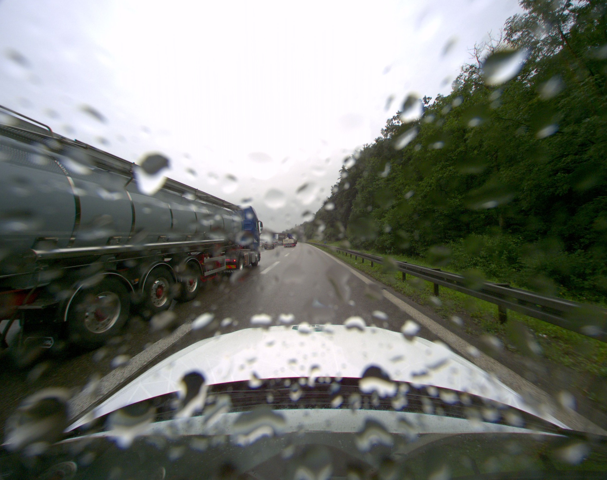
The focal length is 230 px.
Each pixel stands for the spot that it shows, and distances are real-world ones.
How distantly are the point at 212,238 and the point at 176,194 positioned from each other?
7.27ft

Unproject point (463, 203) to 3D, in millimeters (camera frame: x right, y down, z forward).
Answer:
(9928, -2233, 14476)

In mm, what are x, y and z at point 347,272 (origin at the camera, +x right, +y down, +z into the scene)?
(1807, 1538, 10438)

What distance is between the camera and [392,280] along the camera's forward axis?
759 centimetres

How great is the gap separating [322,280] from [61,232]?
6774 mm

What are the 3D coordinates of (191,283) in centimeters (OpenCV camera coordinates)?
(-308, 119, 603)

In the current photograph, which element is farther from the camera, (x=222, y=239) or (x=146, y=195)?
(x=222, y=239)

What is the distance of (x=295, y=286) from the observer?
7610mm

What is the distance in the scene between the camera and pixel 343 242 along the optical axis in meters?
68.9

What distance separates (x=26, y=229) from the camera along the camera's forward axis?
8.97 ft

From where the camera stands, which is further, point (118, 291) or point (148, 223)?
point (148, 223)

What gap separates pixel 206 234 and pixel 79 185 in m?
4.35

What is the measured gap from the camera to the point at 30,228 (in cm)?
274

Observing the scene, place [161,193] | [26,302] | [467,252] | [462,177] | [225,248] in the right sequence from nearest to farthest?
[26,302] < [161,193] < [225,248] < [467,252] < [462,177]

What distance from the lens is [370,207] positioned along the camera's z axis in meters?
31.9

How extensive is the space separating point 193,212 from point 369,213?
94.1 feet

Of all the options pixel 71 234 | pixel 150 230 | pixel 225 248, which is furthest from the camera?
pixel 225 248

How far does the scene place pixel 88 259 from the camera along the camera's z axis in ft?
12.1

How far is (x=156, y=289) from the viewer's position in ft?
15.4

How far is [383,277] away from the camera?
855 cm

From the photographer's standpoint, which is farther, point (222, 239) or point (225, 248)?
point (225, 248)

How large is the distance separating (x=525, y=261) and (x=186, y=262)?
435 inches

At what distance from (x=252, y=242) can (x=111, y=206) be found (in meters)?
9.53
